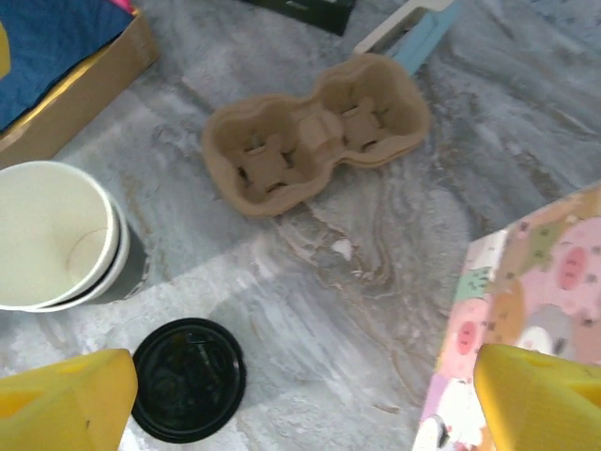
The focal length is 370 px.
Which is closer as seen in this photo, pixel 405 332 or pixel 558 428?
pixel 558 428

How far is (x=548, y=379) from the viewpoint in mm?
71

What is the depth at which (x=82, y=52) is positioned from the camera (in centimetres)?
32.7

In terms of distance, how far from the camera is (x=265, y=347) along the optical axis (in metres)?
0.326

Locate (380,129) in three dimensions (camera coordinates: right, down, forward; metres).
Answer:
(0.083, -0.102, 0.387)

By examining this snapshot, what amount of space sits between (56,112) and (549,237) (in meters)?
0.408

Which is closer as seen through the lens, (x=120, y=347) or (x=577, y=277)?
(x=577, y=277)

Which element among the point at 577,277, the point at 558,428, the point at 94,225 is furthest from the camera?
the point at 94,225

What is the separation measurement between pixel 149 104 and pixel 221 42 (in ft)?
0.359

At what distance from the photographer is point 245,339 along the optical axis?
327 mm

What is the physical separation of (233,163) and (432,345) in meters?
0.255

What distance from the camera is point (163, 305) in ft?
1.073

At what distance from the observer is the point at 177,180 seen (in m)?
0.361

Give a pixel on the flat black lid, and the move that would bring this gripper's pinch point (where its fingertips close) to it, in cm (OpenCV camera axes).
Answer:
(188, 379), offset (-9.4, 8.9, 20.4)

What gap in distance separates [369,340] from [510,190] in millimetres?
228

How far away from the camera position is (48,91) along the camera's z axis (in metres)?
0.319

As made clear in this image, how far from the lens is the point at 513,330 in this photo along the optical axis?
0.788 feet

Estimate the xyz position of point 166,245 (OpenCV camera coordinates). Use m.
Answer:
(-0.126, 0.018, 0.342)
